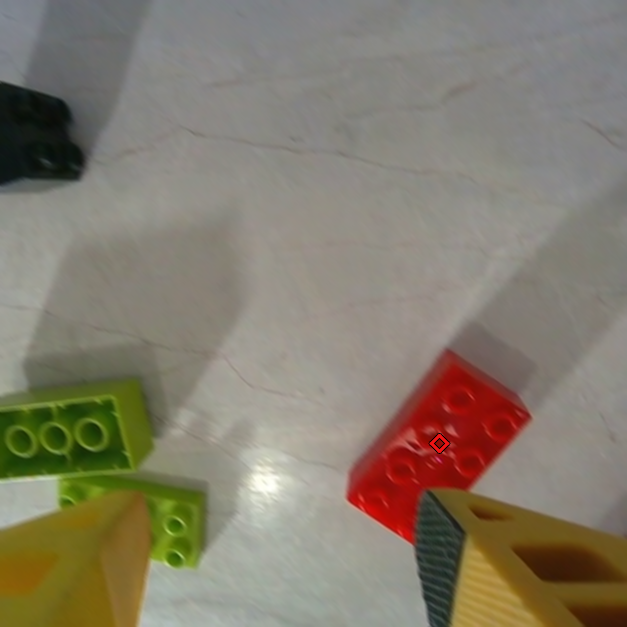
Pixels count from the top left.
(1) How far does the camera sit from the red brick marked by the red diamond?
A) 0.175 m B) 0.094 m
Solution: A) 0.175 m
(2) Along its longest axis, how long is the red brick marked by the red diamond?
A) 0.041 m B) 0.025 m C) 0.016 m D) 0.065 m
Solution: D) 0.065 m
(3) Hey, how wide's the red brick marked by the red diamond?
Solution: 0.034 m
